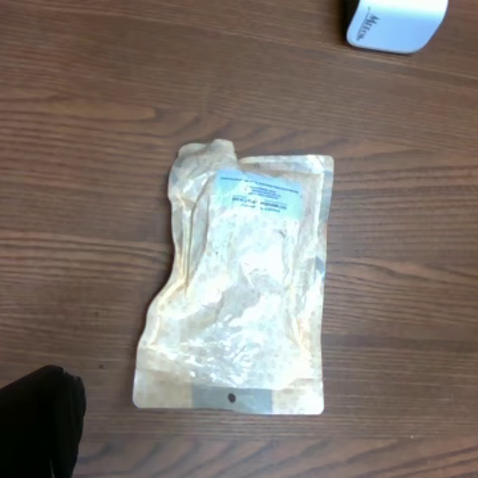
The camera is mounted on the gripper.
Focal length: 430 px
* **the pale pouch at (x=230, y=340) depth along approach from fingertips (inches):** 8.0
* **the white barcode scanner at (x=392, y=27) depth along approach from fingertips (inches):** 15.6
* **the white barcode scanner at (x=392, y=27) sideways correction (inches; positive means right):** 4.3
* **the pale pouch at (x=230, y=340) left or right of hand:** left
* **Image vertical correction to aim the gripper at the white barcode scanner at (x=392, y=27):** up
